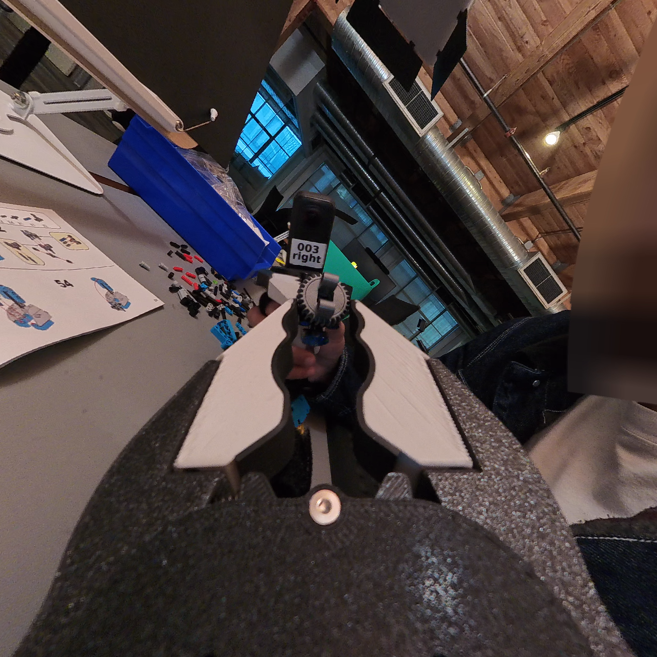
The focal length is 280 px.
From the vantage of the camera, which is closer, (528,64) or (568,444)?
(568,444)

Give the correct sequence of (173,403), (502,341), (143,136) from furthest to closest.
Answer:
1. (143,136)
2. (502,341)
3. (173,403)

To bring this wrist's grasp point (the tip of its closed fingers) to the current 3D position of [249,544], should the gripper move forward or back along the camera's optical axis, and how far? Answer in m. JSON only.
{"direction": "back", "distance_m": 0.106}

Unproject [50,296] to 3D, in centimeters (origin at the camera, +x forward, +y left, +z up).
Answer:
(18.2, 18.4, 2.1)

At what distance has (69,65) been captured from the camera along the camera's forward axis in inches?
127.41

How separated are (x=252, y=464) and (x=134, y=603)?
2.8 cm

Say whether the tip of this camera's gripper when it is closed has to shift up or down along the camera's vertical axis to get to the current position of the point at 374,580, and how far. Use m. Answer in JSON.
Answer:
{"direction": "down", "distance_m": 0.054}

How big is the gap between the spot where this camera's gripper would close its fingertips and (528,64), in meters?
3.308

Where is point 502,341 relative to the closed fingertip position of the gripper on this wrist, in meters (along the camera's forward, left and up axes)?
(0.220, -0.235, -0.032)

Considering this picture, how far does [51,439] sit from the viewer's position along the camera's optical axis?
136 mm

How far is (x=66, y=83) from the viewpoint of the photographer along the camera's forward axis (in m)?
2.966

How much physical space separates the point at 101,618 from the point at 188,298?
12.95 inches

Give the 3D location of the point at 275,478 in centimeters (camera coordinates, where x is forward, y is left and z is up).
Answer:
(21.2, 4.0, -11.6)

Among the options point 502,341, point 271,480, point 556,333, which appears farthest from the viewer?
point 502,341

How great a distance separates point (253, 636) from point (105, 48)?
0.383 meters

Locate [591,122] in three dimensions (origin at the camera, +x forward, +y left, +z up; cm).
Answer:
(250.1, -238.6, 187.1)

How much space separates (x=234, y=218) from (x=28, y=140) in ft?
0.788

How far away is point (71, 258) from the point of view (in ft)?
0.761

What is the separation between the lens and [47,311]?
0.558ft

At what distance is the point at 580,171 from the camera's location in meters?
2.902

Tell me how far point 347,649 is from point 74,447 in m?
0.169

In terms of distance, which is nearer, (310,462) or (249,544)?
(249,544)

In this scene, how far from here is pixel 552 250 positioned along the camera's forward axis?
4010 millimetres

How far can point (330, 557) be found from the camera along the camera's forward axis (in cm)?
4.5

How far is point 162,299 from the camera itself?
0.301m

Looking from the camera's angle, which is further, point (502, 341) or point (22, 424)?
point (502, 341)

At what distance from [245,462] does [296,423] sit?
0.801ft
